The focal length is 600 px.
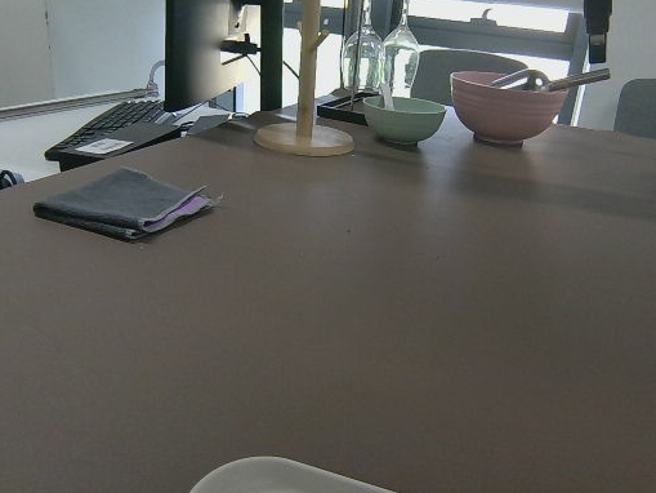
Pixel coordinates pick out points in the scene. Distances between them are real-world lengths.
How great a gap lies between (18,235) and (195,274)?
171 mm

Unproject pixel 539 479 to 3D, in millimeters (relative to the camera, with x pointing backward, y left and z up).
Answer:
(-305, -109, -120)

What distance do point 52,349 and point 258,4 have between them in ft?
2.838

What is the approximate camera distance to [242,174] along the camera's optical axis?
2.414 ft

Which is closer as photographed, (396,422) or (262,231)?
(396,422)

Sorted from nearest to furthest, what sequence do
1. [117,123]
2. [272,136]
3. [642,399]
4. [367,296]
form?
[642,399] < [367,296] < [272,136] < [117,123]

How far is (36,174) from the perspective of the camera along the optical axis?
38.38 inches

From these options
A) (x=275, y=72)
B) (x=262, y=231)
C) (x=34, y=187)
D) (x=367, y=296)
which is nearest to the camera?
(x=367, y=296)

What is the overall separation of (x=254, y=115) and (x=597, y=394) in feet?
2.612

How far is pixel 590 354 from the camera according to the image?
16.41 inches

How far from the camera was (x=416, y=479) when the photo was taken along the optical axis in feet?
0.988

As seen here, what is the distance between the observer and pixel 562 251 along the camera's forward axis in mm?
584

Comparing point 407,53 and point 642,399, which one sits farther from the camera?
point 407,53

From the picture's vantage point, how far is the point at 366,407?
0.350m

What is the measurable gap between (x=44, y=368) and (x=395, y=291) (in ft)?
0.835

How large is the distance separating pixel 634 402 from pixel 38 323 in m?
0.389

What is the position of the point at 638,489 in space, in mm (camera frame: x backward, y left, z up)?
(-302, -159, -125)

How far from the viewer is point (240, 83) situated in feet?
3.705

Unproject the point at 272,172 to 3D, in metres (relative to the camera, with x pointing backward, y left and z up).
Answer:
(-0.756, 0.069, 0.093)

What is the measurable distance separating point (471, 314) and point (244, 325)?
172 mm

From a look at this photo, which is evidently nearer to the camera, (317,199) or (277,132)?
(317,199)

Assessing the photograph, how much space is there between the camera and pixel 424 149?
91.7 centimetres

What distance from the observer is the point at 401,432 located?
331mm
